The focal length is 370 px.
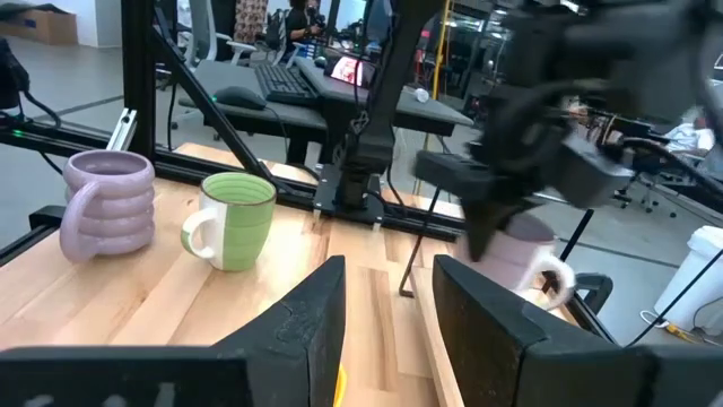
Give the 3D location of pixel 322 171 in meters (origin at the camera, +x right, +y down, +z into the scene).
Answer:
(-0.075, -0.071, 0.759)

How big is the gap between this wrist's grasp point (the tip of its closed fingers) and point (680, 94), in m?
0.233

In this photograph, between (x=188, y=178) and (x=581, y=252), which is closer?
(x=188, y=178)

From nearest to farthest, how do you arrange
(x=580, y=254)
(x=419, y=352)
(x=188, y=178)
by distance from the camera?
1. (x=419, y=352)
2. (x=188, y=178)
3. (x=580, y=254)

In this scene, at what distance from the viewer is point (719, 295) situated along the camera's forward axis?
208.5 cm

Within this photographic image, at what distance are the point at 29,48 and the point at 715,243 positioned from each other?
648.1 centimetres

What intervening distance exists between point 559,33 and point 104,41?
5.933m

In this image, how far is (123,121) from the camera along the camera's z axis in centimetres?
57.8

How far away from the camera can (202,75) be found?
3.463ft

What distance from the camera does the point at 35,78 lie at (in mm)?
3311

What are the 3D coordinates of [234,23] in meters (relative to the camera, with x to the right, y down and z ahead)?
(-1.465, -2.146, 4.267)

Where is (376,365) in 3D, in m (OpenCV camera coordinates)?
(0.019, 0.172, 0.391)

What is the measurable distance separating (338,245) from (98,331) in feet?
1.064

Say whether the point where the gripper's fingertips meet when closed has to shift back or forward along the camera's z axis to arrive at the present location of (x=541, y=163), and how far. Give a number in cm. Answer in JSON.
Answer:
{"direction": "forward", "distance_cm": 19.2}

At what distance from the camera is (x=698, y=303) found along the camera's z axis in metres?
2.146

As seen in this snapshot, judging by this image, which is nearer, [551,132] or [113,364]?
[113,364]

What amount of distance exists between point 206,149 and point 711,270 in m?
2.732

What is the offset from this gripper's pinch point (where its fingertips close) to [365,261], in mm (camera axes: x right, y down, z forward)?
(-1, 67, 448)

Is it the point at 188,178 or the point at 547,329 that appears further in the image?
the point at 188,178

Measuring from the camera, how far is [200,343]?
36.1cm

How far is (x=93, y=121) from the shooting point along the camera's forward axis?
284.5cm

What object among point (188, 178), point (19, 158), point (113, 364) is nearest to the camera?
point (113, 364)

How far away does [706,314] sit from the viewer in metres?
2.178

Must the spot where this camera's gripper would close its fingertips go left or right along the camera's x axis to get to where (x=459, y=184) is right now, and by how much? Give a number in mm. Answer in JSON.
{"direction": "right", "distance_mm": 64}

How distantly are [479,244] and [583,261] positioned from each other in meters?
2.896

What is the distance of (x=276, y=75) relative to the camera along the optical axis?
1.185 m

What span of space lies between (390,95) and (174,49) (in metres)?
0.338
